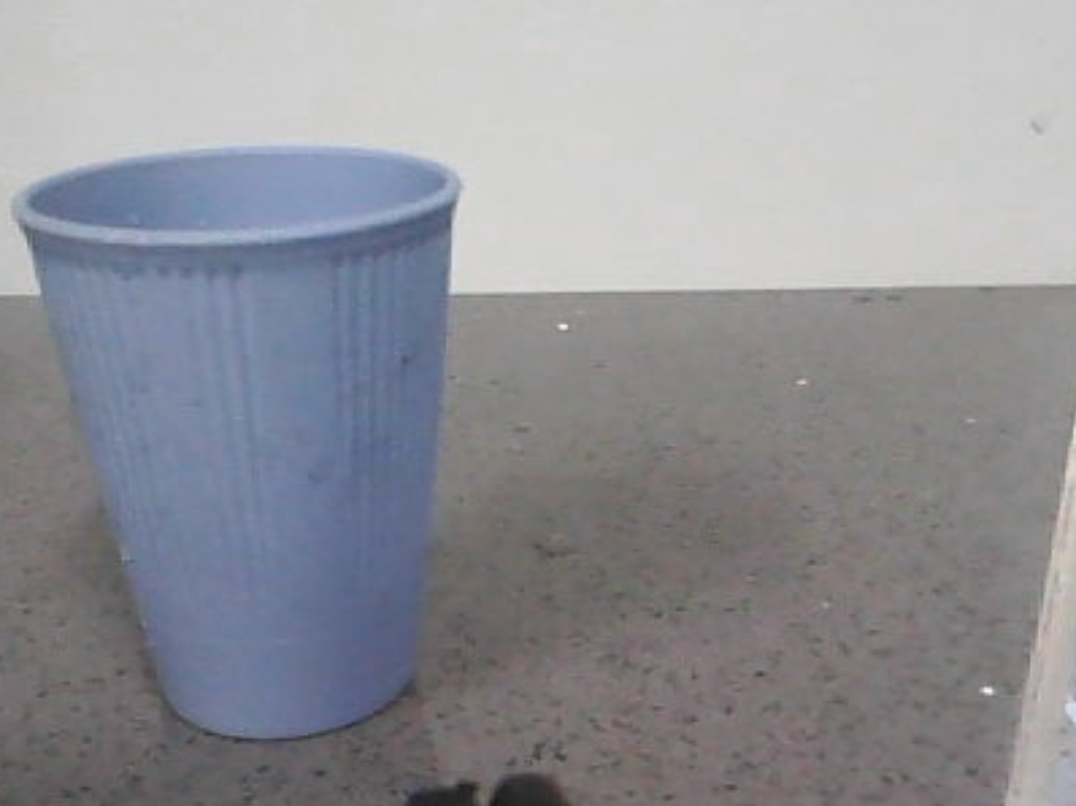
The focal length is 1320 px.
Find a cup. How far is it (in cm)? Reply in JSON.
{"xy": [260, 431], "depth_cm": 23.3}
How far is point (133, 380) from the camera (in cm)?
23.1
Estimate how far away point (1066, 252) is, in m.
0.564
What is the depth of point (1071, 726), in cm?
27.3
